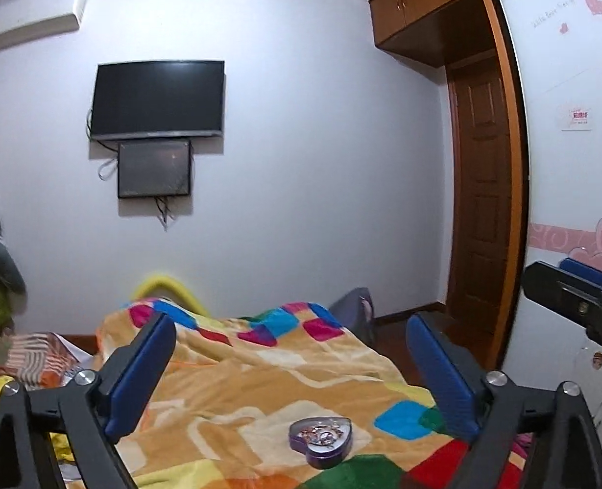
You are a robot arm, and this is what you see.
<question>What depth would a depth sensor at the camera report for the bright blanket at (340, 377)?
a) 0.6 m
b) 0.4 m</question>
<answer>a) 0.6 m</answer>
<question>In this picture, how far from the camera is the dark TV at (157, 99)?
a) 0.9 m
b) 1.3 m
c) 2.9 m
d) 2.0 m</question>
<answer>b) 1.3 m</answer>
<question>How far into the scene is the purple heart-shaped tin at (321, 439), counting from the camera?</question>
<answer>0.4 m</answer>
<question>Which has the larger depth value, pixel (334, 24) or the bed at (242, 397)?
a) the bed at (242, 397)
b) pixel (334, 24)</question>
<answer>b) pixel (334, 24)</answer>
<question>Depth of pixel (418, 278) from the viewer?
a) 1.5 m
b) 2.2 m
c) 3.3 m</question>
<answer>b) 2.2 m</answer>
<question>distance from camera to pixel (92, 315)?
a) 1.4 m
b) 0.8 m
c) 2.4 m</question>
<answer>a) 1.4 m</answer>
<question>Estimate the depth separation of pixel (159, 148) relative to pixel (241, 416).
a) 0.4 m
b) 0.9 m</question>
<answer>b) 0.9 m</answer>
